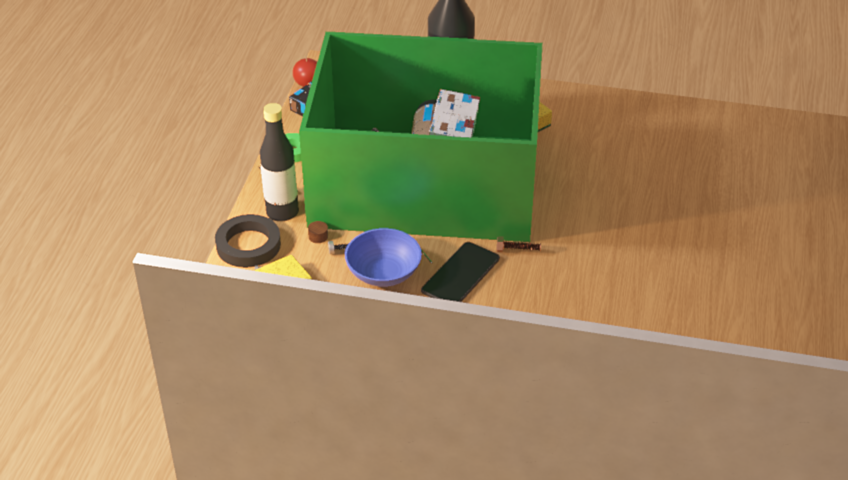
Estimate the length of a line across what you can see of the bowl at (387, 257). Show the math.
Actual size ≈ 12.9 cm
Opposite edges: (345, 257), (420, 257)
Size in pixels = 420 − 345 = 75 px
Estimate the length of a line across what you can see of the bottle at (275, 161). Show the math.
Actual size ≈ 5.7 cm
Opposite edges: (261, 163), (294, 160)
Size in pixels = √((294 − 261)² + (163 − 160)²) = 33 px
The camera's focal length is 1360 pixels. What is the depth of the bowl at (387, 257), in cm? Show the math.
Distance from the camera = focal length × actual size ÷ size in pixels = 1360 × 12.9 ÷ 75 = 233.9 cm
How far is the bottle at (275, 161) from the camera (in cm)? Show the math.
Distance from the camera = focal length × actual size ÷ size in pixels = 1360 × 5.7 ÷ 33 = 234.9 cm
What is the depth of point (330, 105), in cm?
256.3
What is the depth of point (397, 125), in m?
2.626
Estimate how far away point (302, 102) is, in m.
2.653
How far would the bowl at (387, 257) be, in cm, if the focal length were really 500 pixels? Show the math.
Distance from the camera = focal length × actual size ÷ size in pixels = 500 × 12.9 ÷ 75 = 86.0 cm
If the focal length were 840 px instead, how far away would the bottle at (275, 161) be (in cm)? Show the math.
Distance from the camera = focal length × actual size ÷ size in pixels = 840 × 5.7 ÷ 33 = 145.1 cm
